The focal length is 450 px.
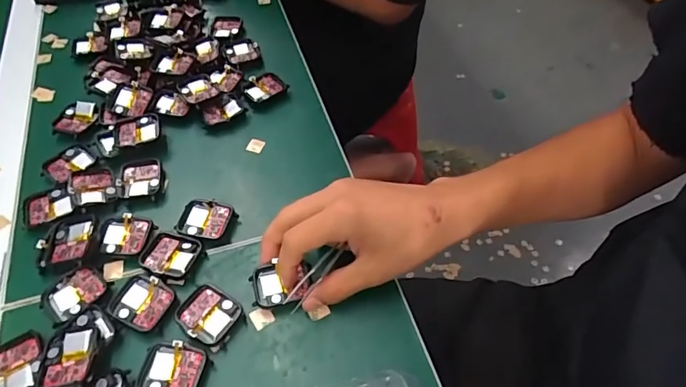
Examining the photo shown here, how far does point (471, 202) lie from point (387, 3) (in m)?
0.305

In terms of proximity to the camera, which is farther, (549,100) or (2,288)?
(549,100)

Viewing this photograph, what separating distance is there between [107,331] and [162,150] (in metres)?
0.177

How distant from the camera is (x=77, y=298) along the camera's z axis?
34.4 cm

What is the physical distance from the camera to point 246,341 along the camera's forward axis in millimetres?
333

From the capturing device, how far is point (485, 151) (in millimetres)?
1459

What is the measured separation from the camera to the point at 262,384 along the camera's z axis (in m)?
0.312

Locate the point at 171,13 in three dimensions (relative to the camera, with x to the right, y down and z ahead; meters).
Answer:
(-0.200, -0.209, 0.525)

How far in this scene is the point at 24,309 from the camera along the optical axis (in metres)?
0.347

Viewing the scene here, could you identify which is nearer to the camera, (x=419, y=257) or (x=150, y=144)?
(x=419, y=257)

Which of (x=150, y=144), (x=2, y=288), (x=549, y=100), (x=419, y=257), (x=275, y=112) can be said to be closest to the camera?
(x=419, y=257)

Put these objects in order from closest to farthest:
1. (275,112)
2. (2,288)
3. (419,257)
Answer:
(419,257) → (2,288) → (275,112)

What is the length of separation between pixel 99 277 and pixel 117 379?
3.44 inches

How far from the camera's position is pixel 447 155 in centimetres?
142.1

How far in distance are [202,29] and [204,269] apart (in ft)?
1.048

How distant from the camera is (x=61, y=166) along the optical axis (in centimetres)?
42.1

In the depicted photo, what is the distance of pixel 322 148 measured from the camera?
449mm

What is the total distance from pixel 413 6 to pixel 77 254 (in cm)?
45.9

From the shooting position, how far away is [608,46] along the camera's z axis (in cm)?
169.1

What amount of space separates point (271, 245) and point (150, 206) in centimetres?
13.0

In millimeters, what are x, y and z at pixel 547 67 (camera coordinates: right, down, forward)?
(727, -448, 1606)

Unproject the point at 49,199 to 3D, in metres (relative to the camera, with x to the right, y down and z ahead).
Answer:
(-0.260, 0.006, 0.399)

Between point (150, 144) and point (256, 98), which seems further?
point (256, 98)
